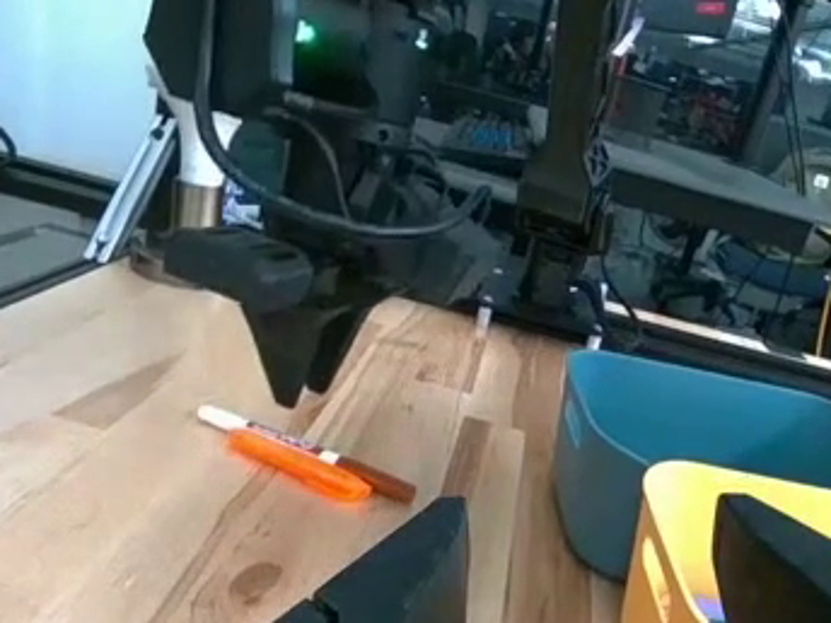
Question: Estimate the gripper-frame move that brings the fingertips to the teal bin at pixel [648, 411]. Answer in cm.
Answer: 7.3cm right / 13.3cm down / 37.4cm forward

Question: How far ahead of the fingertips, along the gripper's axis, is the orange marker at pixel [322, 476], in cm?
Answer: 28.0cm

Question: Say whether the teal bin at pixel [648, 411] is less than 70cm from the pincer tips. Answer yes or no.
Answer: yes

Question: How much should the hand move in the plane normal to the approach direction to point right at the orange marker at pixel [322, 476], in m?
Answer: 0.114m left / 0.132m down

